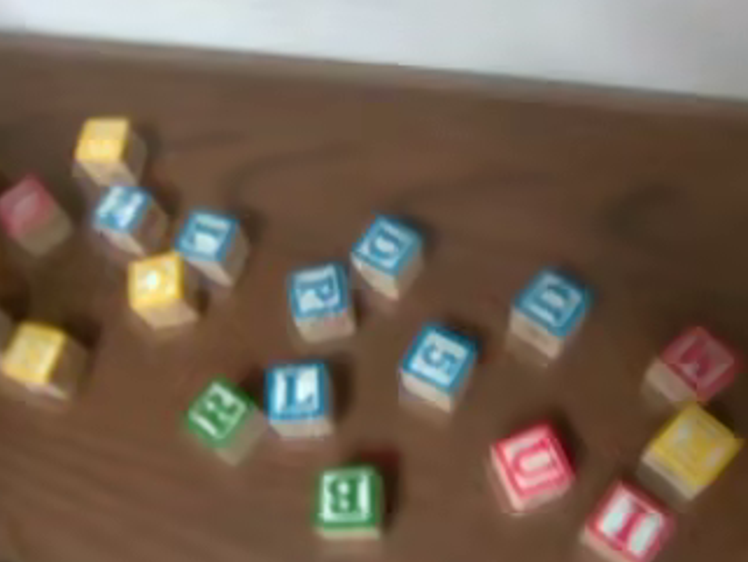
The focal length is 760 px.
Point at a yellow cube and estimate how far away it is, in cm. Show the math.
Pixel: (690, 451)
Edges: (664, 483), (715, 419)
Size in pixels = sqrt((715 - 664)^2 + (483 - 419)^2) = 82 px
Actual size ≈ 3.9 cm
Distance from the camera = focal length * actual size / size in pixels = 760 * 3.9 / 82 = 36.1 cm
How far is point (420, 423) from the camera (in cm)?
40.6
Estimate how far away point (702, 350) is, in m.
0.37
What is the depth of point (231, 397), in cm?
39.3
